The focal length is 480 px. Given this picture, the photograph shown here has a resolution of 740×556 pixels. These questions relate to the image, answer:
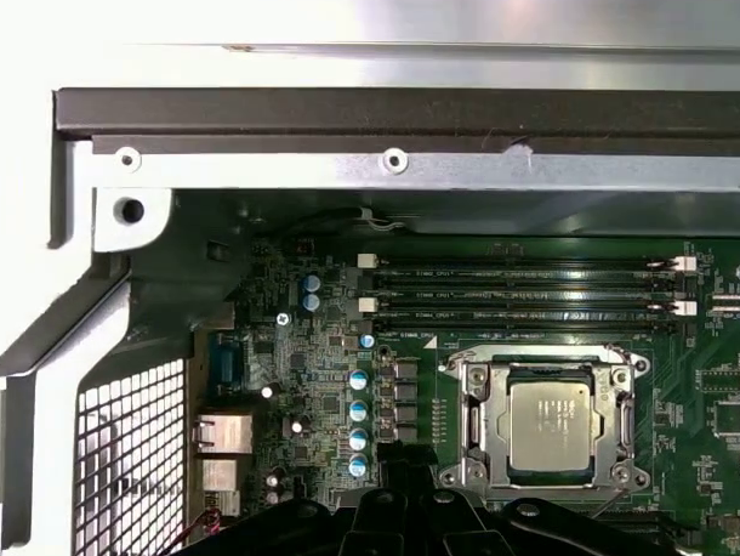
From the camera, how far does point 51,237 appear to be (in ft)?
0.293

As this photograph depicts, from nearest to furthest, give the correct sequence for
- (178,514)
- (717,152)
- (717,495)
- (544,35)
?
(717,152) < (178,514) < (717,495) < (544,35)

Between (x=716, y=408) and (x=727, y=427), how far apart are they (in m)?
0.011

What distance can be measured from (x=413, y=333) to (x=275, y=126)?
16.2cm

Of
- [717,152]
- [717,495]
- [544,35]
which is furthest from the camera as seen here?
[544,35]

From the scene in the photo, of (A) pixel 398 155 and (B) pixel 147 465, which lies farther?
(B) pixel 147 465

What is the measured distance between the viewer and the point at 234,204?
0.527 feet

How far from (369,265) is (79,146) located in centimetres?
14.1

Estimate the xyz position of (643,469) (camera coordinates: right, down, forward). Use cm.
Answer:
(13.5, 9.4, 23.2)

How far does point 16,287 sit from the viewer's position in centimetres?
9.1

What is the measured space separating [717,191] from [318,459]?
0.202 m

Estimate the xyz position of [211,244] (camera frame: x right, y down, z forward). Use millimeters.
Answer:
(-50, -10, 151)

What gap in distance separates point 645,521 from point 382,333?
0.157m

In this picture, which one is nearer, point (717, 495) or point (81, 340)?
point (81, 340)

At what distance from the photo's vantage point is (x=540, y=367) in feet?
0.759

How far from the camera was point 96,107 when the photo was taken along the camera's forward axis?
0.292ft

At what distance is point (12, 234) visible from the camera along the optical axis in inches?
3.52

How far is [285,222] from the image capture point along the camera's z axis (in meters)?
0.193

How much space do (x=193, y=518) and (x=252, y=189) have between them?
0.176 m

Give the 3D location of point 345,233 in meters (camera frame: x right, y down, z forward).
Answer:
(-0.012, -0.021, 0.233)

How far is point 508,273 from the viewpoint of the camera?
23.4 centimetres

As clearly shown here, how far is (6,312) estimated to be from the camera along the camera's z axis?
0.301 feet

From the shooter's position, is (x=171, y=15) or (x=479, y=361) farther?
(x=171, y=15)
